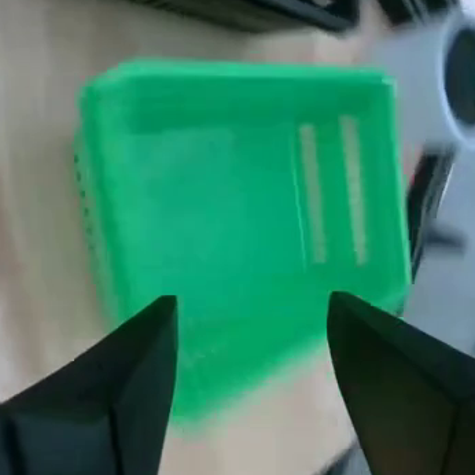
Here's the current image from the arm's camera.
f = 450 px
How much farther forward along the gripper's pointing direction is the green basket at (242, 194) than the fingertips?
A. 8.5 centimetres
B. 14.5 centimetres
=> B.
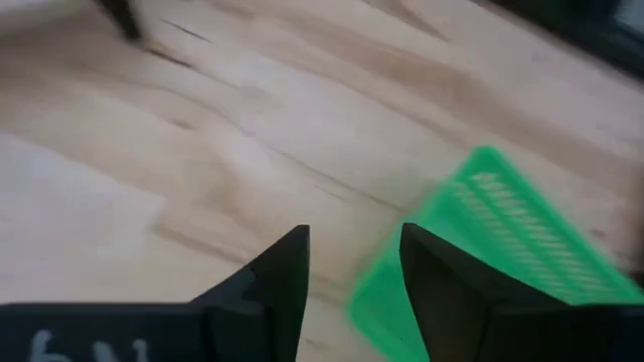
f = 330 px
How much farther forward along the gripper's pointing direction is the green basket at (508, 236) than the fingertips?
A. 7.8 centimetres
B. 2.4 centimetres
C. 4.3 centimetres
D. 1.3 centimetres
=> A.
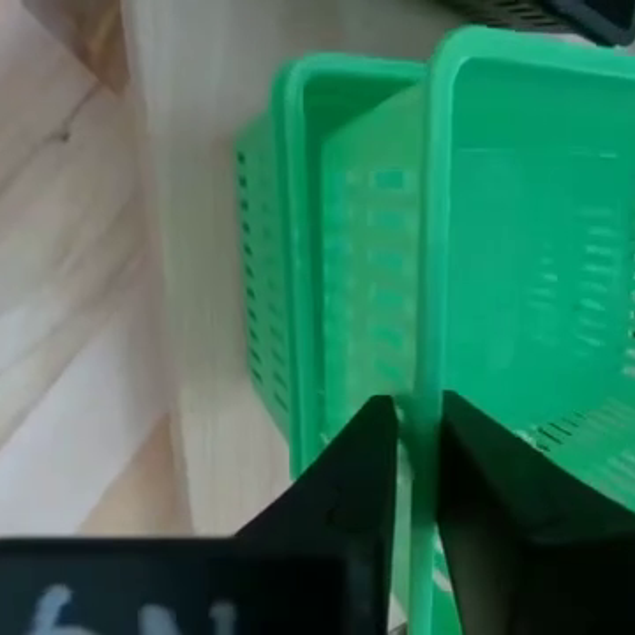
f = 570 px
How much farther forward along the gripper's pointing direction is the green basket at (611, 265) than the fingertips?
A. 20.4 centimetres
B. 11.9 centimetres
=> B.
